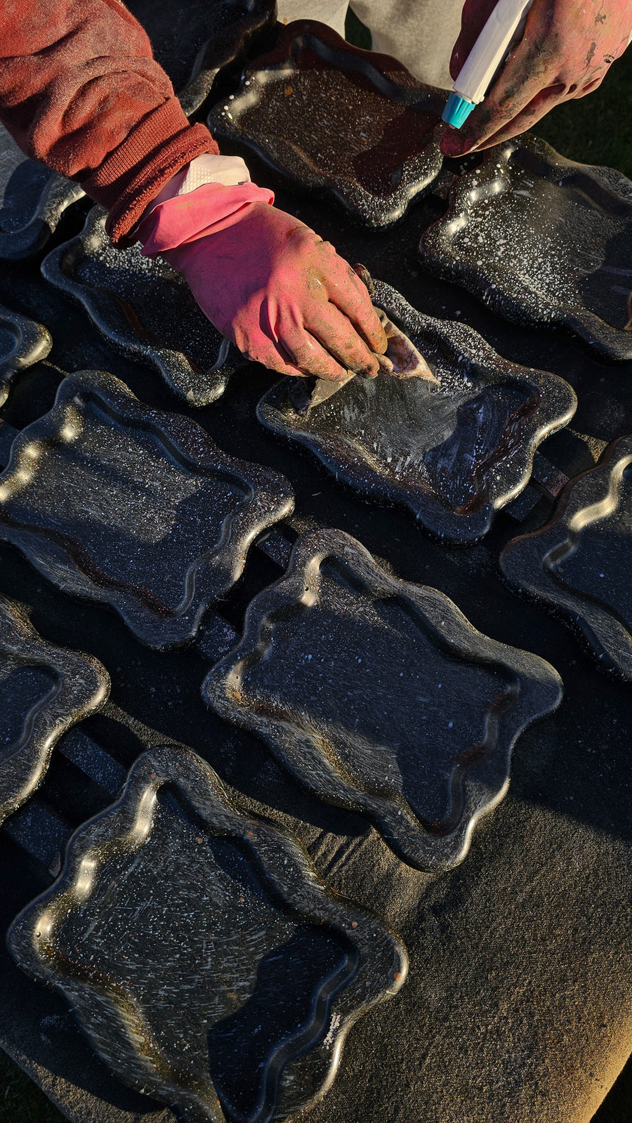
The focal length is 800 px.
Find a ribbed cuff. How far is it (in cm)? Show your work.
Position in the image: (145, 166)
Opposite edges: (106, 228), (185, 117)
Span in pixels = √((185 - 106)² + (228 - 117)²) = 136 px
Real span ≈ 9.0 cm
Depth = focal length · real span / span in pixels = 800 · 9.0 / 136 = 52.9 cm
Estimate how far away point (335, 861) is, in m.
0.471
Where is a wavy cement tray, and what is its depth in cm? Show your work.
Position in the image: (380, 695)
Opposite edges: (256, 598), (502, 793)
Span in pixels = √((502 - 256)² + (793 - 598)²) = 314 px
Real span ≈ 19.0 cm
Depth = focal length · real span / span in pixels = 800 · 19.0 / 314 = 48.4 cm
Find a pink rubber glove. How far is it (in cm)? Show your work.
Position in the image: (267, 282)
Opposite edges: (159, 204), (377, 367)
Span in pixels = √((377 - 159)² + (367 - 204)²) = 272 px
Real span ≈ 17.9 cm
Depth = focal length · real span / span in pixels = 800 · 17.9 / 272 = 52.6 cm
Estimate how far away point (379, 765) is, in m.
0.474
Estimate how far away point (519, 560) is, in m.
0.509
